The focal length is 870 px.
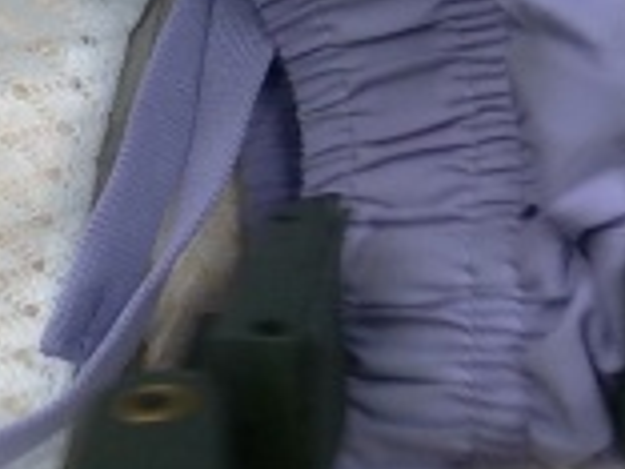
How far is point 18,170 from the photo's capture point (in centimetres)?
13.3

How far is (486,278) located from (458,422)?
0.053ft

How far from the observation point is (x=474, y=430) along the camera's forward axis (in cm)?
9.3

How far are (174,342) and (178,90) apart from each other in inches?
1.25

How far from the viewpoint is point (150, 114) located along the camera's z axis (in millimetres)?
110

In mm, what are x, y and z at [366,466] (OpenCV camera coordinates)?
(7, 28, 102)

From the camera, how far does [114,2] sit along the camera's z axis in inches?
5.32

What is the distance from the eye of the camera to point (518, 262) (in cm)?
9.4

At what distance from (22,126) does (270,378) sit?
7.7cm

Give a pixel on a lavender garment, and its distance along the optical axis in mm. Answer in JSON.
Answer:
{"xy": [446, 190], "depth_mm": 98}

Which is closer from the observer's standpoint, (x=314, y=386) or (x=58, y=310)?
(x=314, y=386)

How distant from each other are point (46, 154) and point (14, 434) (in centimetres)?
4.3

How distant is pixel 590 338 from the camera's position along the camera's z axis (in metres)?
0.089

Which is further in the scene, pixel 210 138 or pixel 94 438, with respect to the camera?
pixel 210 138

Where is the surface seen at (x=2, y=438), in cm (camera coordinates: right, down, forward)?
(-3.8, 2.6, 11.3)

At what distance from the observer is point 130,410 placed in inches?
2.82

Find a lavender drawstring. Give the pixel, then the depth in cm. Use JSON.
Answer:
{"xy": [146, 210], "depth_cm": 11.3}

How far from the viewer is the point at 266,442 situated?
0.076 metres

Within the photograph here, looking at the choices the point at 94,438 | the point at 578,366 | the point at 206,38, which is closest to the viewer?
the point at 94,438
